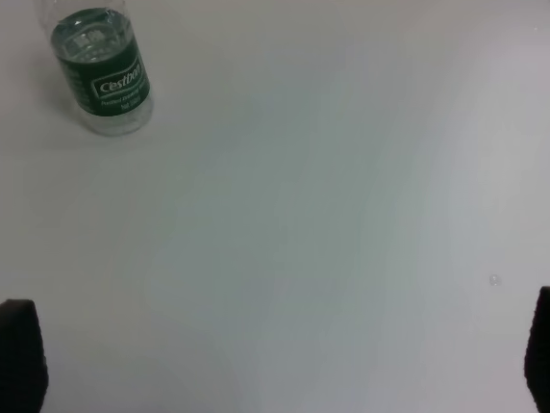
From the viewpoint of this photo, the surface at (124, 129) is 0.467 m away.
Looking through the camera, the surface at (512, 168) is about 0.448 m away.
The depth of the surface at (231, 141) is 0.468 m.
